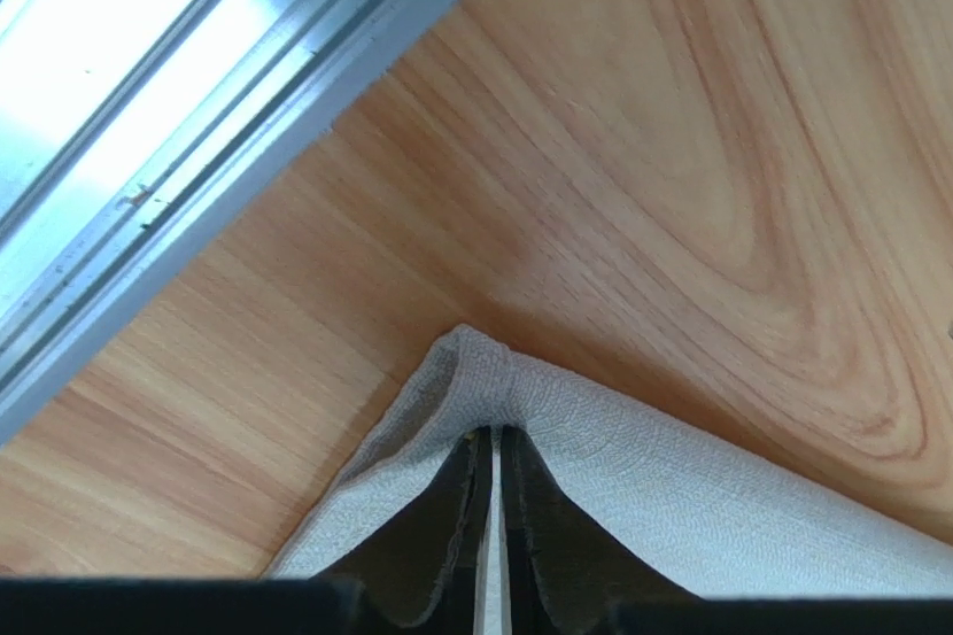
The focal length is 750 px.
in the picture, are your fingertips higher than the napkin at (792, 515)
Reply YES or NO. YES.
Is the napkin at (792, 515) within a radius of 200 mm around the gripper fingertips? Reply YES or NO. YES
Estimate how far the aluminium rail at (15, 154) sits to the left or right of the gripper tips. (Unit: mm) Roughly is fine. Best guess: 72 mm left.
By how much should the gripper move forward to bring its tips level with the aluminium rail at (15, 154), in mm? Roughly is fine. 11 mm from the fingertips.
